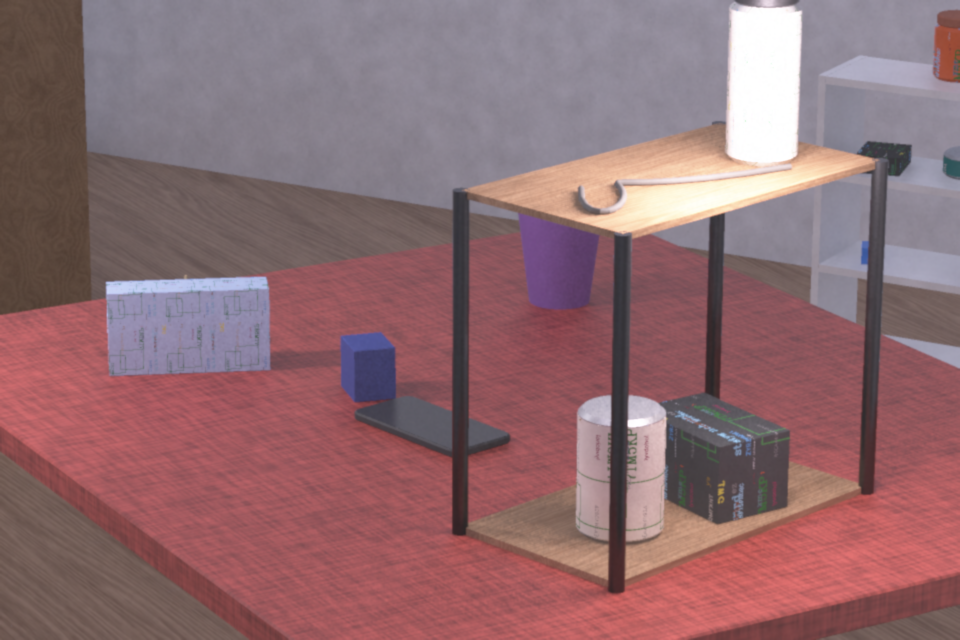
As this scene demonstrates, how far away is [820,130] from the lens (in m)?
4.967

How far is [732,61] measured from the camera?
9.110ft

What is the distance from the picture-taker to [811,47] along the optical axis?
6.473 meters

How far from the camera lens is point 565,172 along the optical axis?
2.770 metres

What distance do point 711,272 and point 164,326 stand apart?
56.2 centimetres

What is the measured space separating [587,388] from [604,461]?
1.426 ft

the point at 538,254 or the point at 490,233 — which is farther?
the point at 490,233

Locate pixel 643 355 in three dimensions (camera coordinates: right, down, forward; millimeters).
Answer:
(162, 35, 3271)

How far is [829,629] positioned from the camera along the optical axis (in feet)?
8.753

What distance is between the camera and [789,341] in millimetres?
3317

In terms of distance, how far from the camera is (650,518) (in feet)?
9.066

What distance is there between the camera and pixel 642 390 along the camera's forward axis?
3.168m

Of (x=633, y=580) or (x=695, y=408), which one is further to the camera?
(x=695, y=408)

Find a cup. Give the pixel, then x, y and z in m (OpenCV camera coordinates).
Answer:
(557, 263), at (0.080, -0.058, 3.394)

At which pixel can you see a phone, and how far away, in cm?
[427,425], 304.4 cm

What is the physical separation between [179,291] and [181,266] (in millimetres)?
3412

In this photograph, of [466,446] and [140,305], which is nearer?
[466,446]

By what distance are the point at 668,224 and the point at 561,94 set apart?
4172 mm

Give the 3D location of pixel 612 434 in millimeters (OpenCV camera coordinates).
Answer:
(106, 92, 2640)
